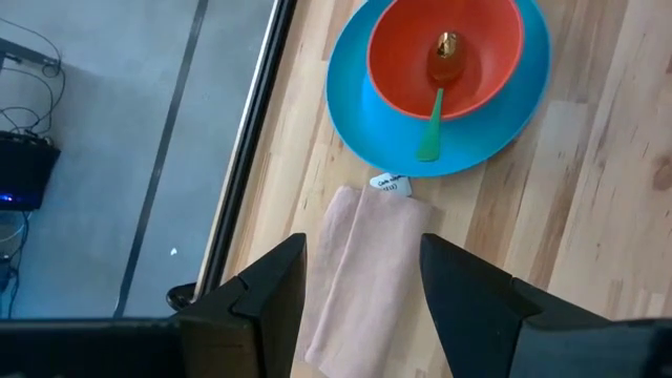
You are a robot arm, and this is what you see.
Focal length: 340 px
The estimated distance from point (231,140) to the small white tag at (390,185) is 1445 mm.
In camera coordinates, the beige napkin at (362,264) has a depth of 419 mm.
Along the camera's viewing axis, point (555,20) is 369 mm out.
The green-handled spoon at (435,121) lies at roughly 327 mm from the camera.
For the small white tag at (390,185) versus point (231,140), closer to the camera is the small white tag at (390,185).
